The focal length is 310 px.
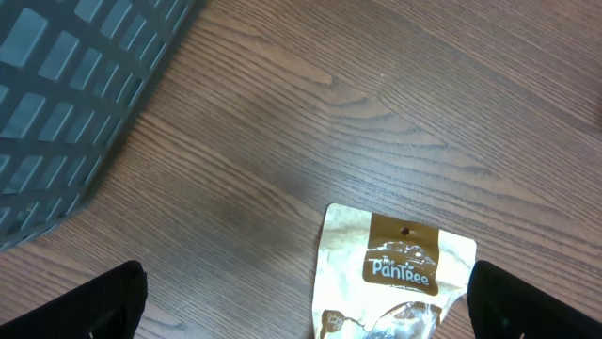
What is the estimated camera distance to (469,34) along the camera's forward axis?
1.014 feet

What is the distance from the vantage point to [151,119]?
300mm

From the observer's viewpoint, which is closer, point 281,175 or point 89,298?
point 89,298

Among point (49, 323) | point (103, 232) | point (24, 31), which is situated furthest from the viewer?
point (103, 232)

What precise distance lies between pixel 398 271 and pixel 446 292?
48 millimetres

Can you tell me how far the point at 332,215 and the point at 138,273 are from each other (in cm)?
22.4

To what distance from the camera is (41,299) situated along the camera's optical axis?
29.7 centimetres

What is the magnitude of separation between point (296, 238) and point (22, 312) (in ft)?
0.914

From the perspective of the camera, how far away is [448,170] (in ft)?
1.008

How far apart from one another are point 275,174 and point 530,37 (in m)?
0.297

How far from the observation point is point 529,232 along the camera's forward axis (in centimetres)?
30.9

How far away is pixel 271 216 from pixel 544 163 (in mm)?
283

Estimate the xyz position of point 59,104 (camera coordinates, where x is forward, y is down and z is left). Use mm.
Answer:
(175, -38, 140)

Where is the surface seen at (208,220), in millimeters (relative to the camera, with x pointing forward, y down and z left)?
(301, 50, 92)

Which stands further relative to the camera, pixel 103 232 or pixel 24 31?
pixel 103 232

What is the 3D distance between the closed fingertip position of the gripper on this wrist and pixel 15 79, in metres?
0.160

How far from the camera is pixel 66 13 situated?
149mm

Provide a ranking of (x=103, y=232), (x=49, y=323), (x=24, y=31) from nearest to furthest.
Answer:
(x=49, y=323) → (x=24, y=31) → (x=103, y=232)

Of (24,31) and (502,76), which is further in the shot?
(502,76)

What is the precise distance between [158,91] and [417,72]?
0.850 feet

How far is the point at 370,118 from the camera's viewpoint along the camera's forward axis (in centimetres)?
30.6

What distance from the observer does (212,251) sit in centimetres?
30.1

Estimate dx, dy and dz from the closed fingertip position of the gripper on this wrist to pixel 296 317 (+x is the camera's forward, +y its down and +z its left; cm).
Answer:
(20.7, 11.3, 0.4)

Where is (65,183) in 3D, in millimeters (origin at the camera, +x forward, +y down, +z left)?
(225, 10, 176)

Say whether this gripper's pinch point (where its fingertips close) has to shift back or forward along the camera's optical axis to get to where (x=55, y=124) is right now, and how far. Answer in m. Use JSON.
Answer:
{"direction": "forward", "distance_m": 0.085}

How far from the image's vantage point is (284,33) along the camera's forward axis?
0.304 metres

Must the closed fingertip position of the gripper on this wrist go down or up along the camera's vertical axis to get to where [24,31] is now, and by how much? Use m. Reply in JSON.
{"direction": "up", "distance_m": 0.095}
